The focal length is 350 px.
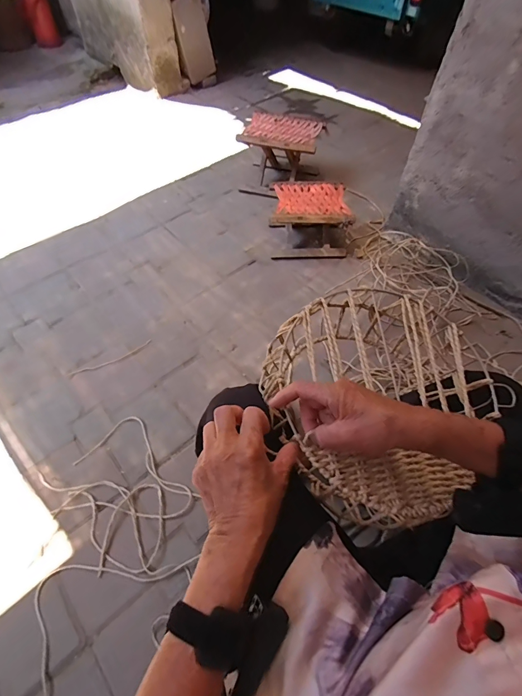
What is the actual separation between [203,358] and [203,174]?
1111 millimetres

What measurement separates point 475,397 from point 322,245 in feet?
3.373

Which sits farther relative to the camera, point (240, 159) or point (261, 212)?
point (240, 159)

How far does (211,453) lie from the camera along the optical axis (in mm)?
356

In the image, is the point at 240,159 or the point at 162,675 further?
the point at 240,159

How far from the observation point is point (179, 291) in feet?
4.123

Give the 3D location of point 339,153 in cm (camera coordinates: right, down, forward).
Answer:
(43.9, -109.1, 198.6)

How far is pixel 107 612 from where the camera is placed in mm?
710

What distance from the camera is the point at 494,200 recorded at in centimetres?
112.5

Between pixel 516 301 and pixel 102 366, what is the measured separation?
1.402m

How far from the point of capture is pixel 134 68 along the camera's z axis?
7.331 ft

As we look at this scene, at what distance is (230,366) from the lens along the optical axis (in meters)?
1.074

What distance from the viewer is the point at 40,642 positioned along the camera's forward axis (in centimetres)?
67.9

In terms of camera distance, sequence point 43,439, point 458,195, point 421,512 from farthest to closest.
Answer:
point 458,195 → point 43,439 → point 421,512

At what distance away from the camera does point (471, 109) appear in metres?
1.013

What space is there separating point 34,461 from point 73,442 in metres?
0.095

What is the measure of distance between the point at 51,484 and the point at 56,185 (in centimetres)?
147.3

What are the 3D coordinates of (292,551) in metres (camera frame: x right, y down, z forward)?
(0.032, 0.207, 0.361)

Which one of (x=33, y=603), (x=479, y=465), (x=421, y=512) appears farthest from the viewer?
(x=33, y=603)

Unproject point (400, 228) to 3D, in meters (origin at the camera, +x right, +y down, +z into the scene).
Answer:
(0.558, -0.480, 1.415)

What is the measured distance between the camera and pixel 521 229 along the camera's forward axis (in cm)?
111.8

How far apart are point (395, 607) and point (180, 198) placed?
1.660m

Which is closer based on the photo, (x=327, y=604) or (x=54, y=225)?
(x=327, y=604)
